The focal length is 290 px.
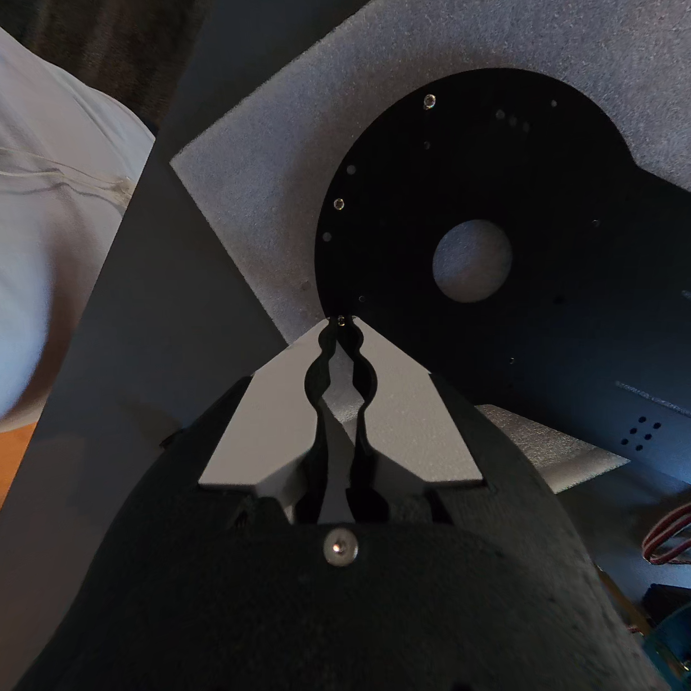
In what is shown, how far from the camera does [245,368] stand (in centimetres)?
17.9

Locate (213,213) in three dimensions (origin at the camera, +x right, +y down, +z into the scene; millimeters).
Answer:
(-71, -71, 156)

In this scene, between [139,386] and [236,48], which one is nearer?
[236,48]

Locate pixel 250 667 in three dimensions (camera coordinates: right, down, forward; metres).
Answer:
(-0.013, 0.043, 0.038)

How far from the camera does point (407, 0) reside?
5.00 inches

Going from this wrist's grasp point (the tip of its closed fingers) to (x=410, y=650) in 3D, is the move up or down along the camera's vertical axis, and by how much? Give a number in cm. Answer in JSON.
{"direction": "down", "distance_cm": 5.5}

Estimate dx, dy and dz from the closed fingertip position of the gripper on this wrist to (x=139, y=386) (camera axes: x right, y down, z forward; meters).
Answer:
(-0.131, 0.040, 0.033)

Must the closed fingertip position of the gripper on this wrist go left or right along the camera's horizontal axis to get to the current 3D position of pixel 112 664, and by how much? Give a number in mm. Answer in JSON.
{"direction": "left", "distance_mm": 29}

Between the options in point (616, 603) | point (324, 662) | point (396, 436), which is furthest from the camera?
point (616, 603)

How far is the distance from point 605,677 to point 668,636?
0.21 m

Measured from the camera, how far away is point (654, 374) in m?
0.16

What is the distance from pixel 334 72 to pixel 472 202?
89 millimetres

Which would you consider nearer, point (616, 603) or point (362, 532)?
point (362, 532)

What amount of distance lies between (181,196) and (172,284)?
1.89 inches

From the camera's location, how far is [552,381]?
0.16 meters

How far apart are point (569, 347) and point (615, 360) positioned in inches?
1.05

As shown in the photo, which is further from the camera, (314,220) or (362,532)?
(314,220)

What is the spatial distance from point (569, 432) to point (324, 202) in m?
0.19

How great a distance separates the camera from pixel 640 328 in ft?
0.51

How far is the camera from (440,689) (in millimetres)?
37

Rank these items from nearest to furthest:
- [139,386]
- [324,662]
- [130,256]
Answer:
[324,662], [130,256], [139,386]

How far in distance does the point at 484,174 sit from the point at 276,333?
0.13 meters

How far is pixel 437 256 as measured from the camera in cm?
15.2

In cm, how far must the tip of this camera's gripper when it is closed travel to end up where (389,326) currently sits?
2.6

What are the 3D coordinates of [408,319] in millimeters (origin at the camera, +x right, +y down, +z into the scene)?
(34, -14, 156)

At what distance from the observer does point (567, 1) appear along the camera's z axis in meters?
0.12

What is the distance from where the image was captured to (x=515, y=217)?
141 mm
